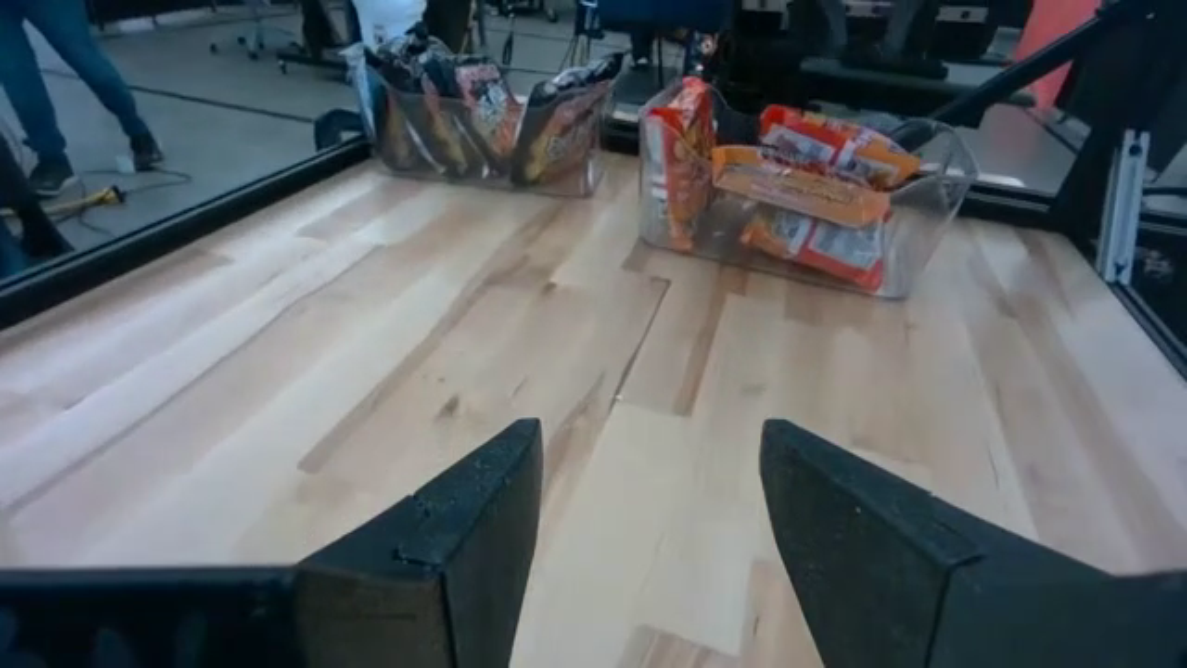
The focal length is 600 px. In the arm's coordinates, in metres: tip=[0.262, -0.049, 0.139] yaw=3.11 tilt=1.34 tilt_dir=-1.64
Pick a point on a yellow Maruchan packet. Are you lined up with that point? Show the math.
Yellow Maruchan packet: pixel (755, 175)
Where the gripper would land if lowered vertically: below the picture
Offset right in the picture ~ 0.119 m
Offset up in the picture ~ 0.373 m
Picture right, in the arm's axes = (cos(yaw), sin(yaw)) = (cos(3.11), sin(3.11)) = (-1.000, 0.032)
Picture up, in the arm's axes = (-sin(yaw), cos(yaw)) = (-0.032, -1.000)
Move = offset right * picture right + offset up * picture up = 0.119 * (-1.000, 0.032) + 0.373 * (-0.032, -1.000) = (-0.131, -0.369) m
Goal = tip + move = (0.262, -0.049) + (-0.131, -0.369) = (0.131, -0.418) m
Distance to move = sqrt((-0.131)**2 + (-0.369)**2) = 0.392 m
Lined up (within 0.02 m)? 0.392 >= 0.02, so no
